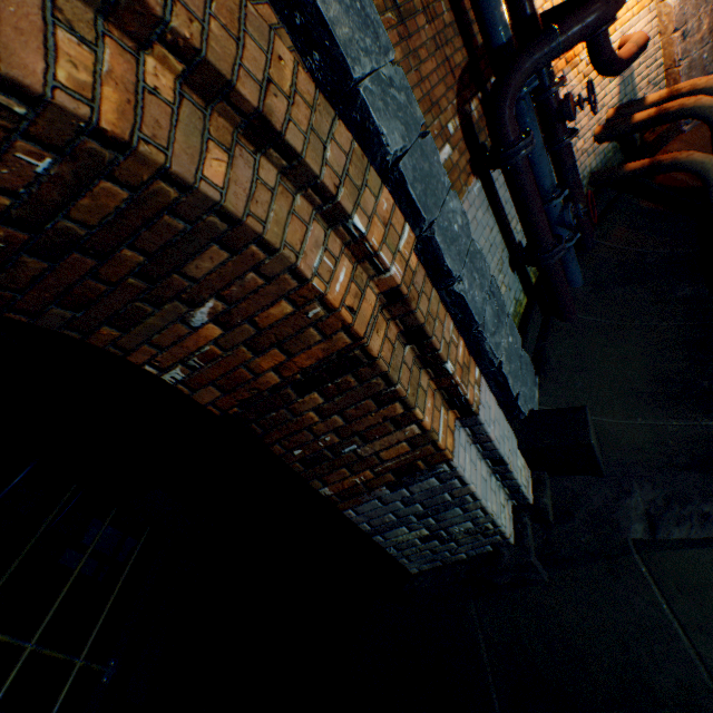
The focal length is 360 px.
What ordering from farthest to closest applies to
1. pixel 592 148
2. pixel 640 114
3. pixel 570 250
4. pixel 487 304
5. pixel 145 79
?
pixel 592 148
pixel 640 114
pixel 570 250
pixel 487 304
pixel 145 79

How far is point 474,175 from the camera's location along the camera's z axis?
3195mm

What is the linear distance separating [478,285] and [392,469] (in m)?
1.38

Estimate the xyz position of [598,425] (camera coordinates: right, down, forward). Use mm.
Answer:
(2040, 577, 3002)

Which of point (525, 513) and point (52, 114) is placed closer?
point (52, 114)

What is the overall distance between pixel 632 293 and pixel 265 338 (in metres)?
4.17

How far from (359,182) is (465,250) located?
3.68 feet

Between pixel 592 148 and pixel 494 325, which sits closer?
pixel 494 325

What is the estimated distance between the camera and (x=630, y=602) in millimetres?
2352

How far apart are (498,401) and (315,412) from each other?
167 cm

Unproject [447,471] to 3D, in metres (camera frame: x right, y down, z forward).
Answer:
(0.54, 0.69, 2.13)

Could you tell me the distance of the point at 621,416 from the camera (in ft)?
9.88

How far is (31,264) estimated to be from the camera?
105cm

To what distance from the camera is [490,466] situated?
8.25 ft

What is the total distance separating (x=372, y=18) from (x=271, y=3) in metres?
0.62

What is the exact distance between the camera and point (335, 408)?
72.2 inches

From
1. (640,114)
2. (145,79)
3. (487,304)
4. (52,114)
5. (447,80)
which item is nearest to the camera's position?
(52,114)

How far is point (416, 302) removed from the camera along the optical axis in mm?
1799

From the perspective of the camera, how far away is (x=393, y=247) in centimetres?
168

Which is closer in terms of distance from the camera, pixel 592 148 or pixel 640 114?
pixel 640 114

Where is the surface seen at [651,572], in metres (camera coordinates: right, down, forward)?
(1.97, 1.44, 2.38)

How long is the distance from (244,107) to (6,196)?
0.67 metres

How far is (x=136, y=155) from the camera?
2.89ft
